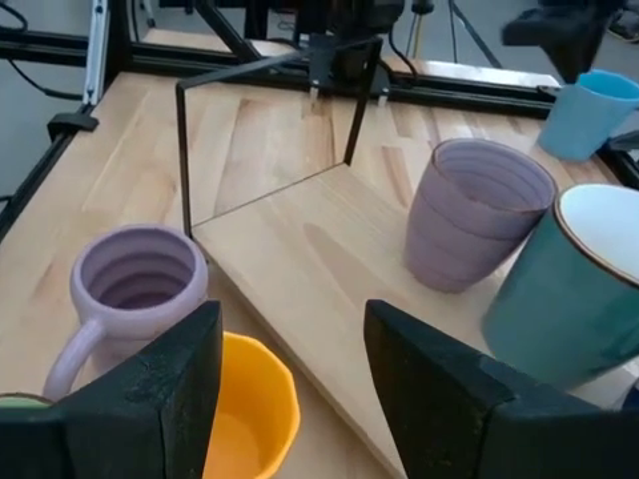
Q: If this photo were flipped top-to-bottom, would the ribbed purple mug at 461,240 appear to the right or left of the green mug at 587,306?
A: left
Q: Is the blue mug at 597,101 closer to the left or right edge of the photo?
A: right
Q: With fake shallow focus locked on the nearest part of the scene, which of the green mug at 587,306 or the blue mug at 597,101 would look softer?
A: the blue mug
Q: A tight bounding box around the ribbed purple mug at 461,240 must grow to also include the blue mug at 597,101. Which side edge has to be pushed outward, the left or right one?
A: right
Q: Using a depth slice that isolates whichever of the green mug at 587,306 and the blue mug at 597,101 is nearer, would the slice exclude the blue mug at 597,101?
A: yes
